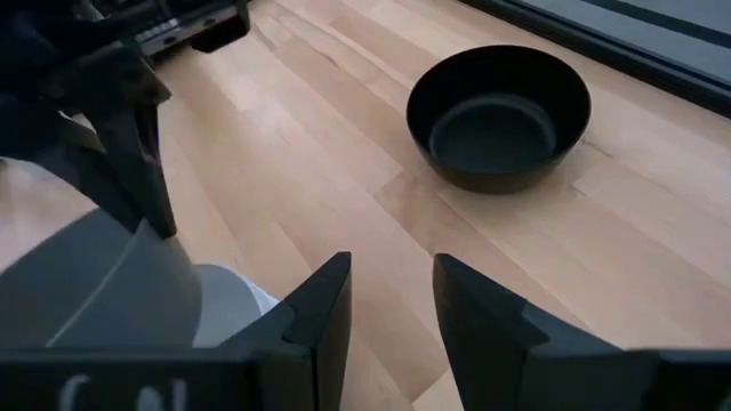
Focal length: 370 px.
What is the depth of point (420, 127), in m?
0.379
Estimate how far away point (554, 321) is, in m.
0.067
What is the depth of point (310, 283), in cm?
8.0
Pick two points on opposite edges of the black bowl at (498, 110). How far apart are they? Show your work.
Physical size ≈ 16.0 cm
Opposite edges: (437, 172), (553, 56)
Size in pixels = √((553 − 437)² + (172 − 56)²) = 164 px
